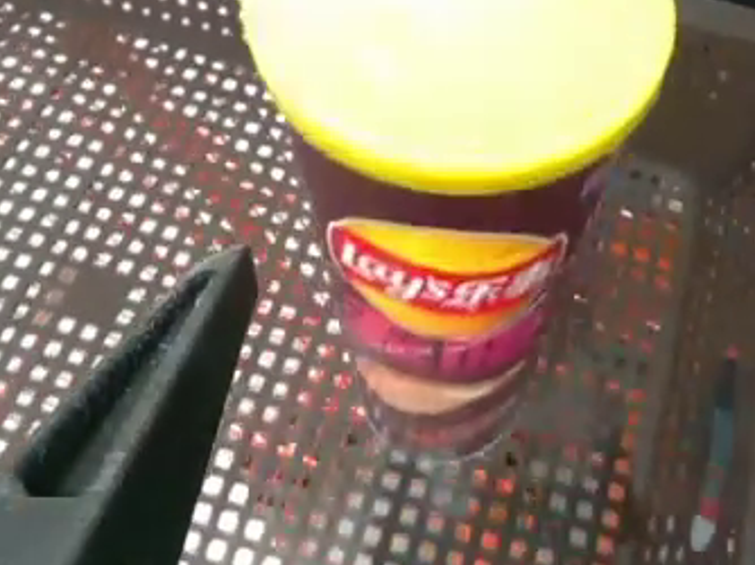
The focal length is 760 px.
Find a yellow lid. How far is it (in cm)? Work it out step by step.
Position in the image: (462, 21)
Endpoints: (252, 47), (672, 47)
Apparent size = 672 - 252 = 420 px
Actual size ≈ 7.2 cm
Depth = focal length * actual size / apparent size = 760 * 7.2 / 420 = 13.0 cm
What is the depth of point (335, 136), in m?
0.121
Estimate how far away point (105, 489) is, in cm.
8.2
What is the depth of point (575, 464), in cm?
31.4
